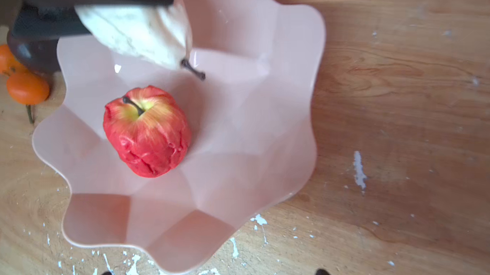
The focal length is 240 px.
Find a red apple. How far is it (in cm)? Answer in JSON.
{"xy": [146, 131], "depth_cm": 18.1}
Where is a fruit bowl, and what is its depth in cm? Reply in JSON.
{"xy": [307, 49], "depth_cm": 17.0}
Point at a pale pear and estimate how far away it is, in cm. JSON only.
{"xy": [139, 34], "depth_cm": 15.1}
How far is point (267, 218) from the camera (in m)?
0.21
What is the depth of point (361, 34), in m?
0.22
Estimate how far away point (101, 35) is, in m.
0.16
